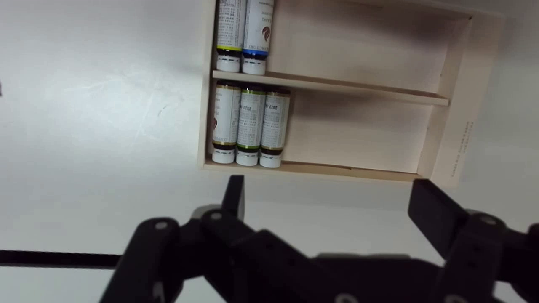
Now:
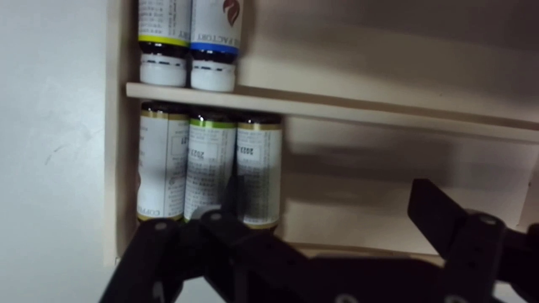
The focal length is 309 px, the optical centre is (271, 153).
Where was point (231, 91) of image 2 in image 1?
[263, 74]
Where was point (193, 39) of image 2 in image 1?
[245, 47]
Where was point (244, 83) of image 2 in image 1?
[270, 70]
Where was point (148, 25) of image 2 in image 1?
[224, 40]
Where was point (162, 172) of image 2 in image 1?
[228, 118]
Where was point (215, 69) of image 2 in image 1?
[257, 63]
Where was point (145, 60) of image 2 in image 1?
[220, 58]
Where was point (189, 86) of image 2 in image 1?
[242, 72]
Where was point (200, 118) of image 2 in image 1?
[247, 89]
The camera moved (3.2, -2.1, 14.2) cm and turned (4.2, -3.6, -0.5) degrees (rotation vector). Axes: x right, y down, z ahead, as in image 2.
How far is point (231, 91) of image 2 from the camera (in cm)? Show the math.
Match in image 1: (263, 74)
Lens distortion: small
Corrected for the turn = (263, 74) rotated by (-4.2, 3.6, 0.5) degrees = (283, 98)
Disparity in x = 283 - 231 = 52 px
Pixels from centre = 283 - 271 = 12 px
Depth = (focal length × move right - pixels from centre × move ahead) / disparity = (309 × 3.2 - 12 × 14.2) / 52 = (988.8 - 170.4) / 52 = 818.4 / 52 = 15.7 cm
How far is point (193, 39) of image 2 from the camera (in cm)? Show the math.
Match in image 1: (245, 47)
Lens distortion: small
Corrected for the turn = (245, 47) rotated by (-4.2, 3.6, 0.5) degrees = (266, 72)
Disparity in x = 266 - 193 = 73 px
Pixels from centre = 266 - 271 = -5 px
Depth = (focal length × move right - pixels from centre × move ahead) / disparity = (309 × 3.2 - (-5) × 14.2) / 73 = (988.8 - (-71)) / 73 = 1059.8 / 73 = 14.5 cm
